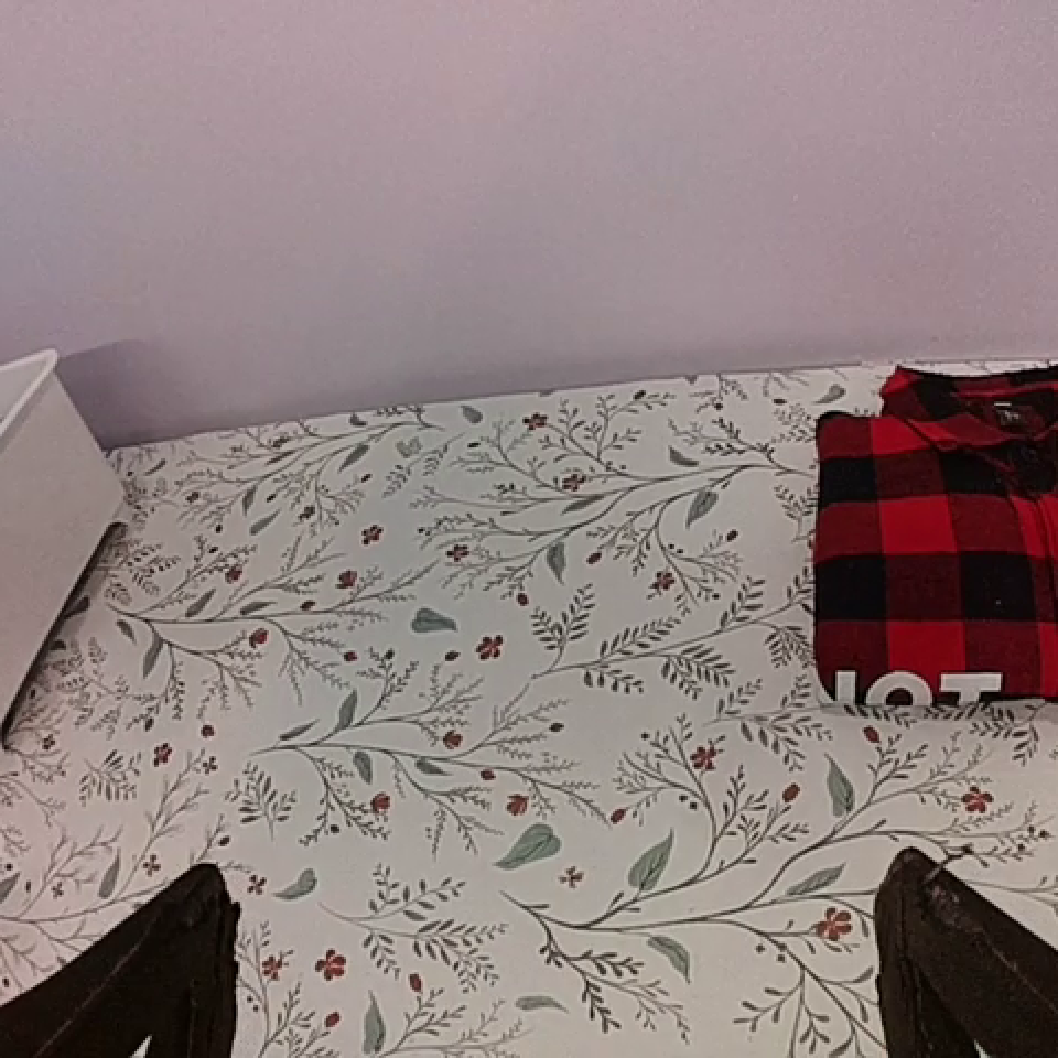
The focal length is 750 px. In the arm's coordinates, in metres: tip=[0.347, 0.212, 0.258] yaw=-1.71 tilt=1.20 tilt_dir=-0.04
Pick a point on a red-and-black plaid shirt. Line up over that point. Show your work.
Red-and-black plaid shirt: pixel (1030, 563)
Where the gripper would land: (706, 1023)
Gap right in the picture ~ 0.195 m
Gap up in the picture ~ 0.175 m
Picture right, in the arm's axes = (cos(yaw), sin(yaw)) = (cos(-1.71), sin(-1.71)) = (-0.139, -0.990)
Picture up, in the arm's axes = (-sin(yaw), cos(yaw)) = (0.990, -0.139)
Move = gap right * picture right + gap up * picture up = 0.195 * (-0.139, -0.990) + 0.175 * (0.990, -0.139) = (0.146, -0.217) m
New position = tip + move = (0.347, 0.212) + (0.146, -0.217) = (0.493, -0.005) m
Length of the move = sqrt(0.146**2 + (-0.217)**2) = 0.262 m
Already lined up (within 0.02 m)? 0.262 >= 0.02, so no
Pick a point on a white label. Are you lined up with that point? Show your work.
White label: pixel (918, 691)
Where the gripper would land: (706, 1023)
Gap right in the picture ~ 0.120 m
Gap up in the picture ~ 0.132 m
Picture right, in the arm's axes = (cos(yaw), sin(yaw)) = (cos(-1.71), sin(-1.71)) = (-0.139, -0.990)
Picture up, in the arm's axes = (-sin(yaw), cos(yaw)) = (0.990, -0.139)
Move = gap right * picture right + gap up * picture up = 0.120 * (-0.139, -0.990) + 0.132 * (0.990, -0.139) = (0.114, -0.137) m
New position = tip + move = (0.347, 0.212) + (0.114, -0.137) = (0.461, 0.075) m
Length of the move = sqrt(0.114**2 + (-0.137)**2) = 0.178 m
Lined up (within 0.02 m)? 0.178 >= 0.02, so no
